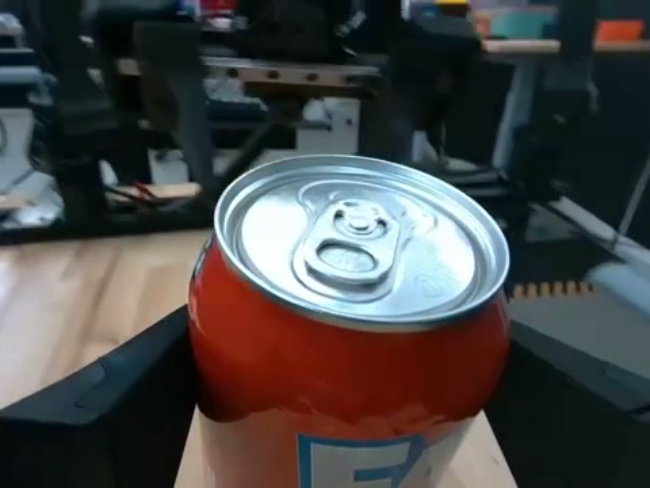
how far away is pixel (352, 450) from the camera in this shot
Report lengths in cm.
7.6 centimeters
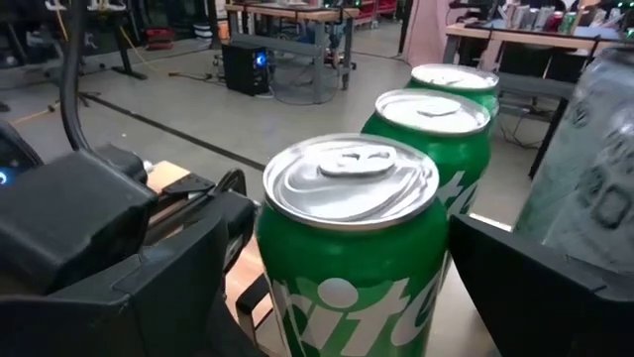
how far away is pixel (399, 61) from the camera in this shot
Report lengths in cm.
449.6 centimeters
